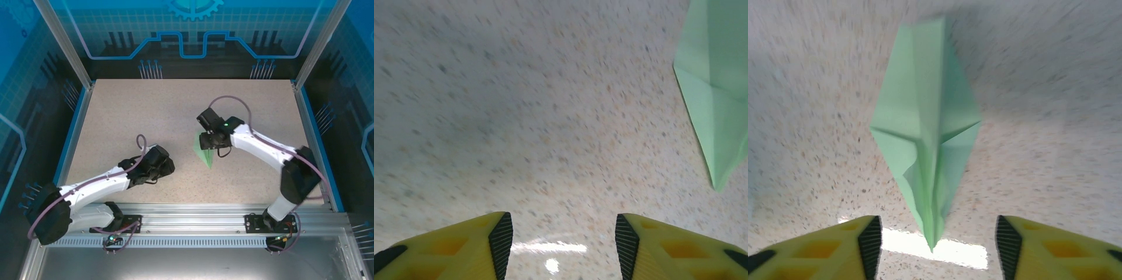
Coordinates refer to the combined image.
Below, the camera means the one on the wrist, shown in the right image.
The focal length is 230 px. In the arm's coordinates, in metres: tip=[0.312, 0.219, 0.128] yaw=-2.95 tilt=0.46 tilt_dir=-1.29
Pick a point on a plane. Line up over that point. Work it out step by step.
Plane: pixel (927, 128)
Where the gripper would land: (944, 179)
Gap right in the picture ≈ -0.015 m
Gap up in the picture ≈ 0.048 m
Picture right, in the arm's axes = (cos(yaw), sin(yaw)) = (cos(-2.95), sin(-2.95)) = (-0.982, -0.190)
Picture up, in the arm's axes = (-sin(yaw), cos(yaw)) = (0.190, -0.982)
Move = gap right × picture right + gap up × picture up = -0.015 × (-0.982, -0.190) + 0.048 × (0.190, -0.982) = (0.024, -0.044) m
Target = tip + move = (0.312, 0.219) + (0.024, -0.044) = (0.336, 0.175) m
Distance to move = √(0.024² + (-0.044)²) = 0.050 m
Lined up to begin with (within 0.02 m)? 0.050 ≥ 0.02, so no
